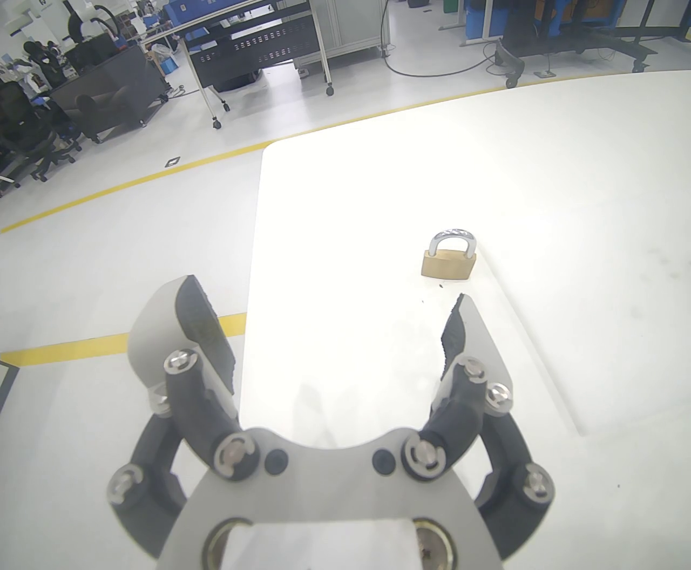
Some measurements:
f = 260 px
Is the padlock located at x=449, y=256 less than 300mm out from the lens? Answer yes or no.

yes

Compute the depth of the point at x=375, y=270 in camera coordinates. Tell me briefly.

The camera is 280mm from the point at x=375, y=270.

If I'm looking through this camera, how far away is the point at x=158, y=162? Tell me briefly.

2151mm, roughly.

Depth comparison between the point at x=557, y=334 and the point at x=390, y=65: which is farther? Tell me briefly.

Looks like the point at x=390, y=65.

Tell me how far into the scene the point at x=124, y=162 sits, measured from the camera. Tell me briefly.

Roughly 2315mm from the viewpoint.

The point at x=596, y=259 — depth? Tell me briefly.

It's 233mm away.

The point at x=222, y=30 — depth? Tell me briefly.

1811mm, roughly.

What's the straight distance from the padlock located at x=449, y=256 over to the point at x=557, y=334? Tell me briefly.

roughly 109mm

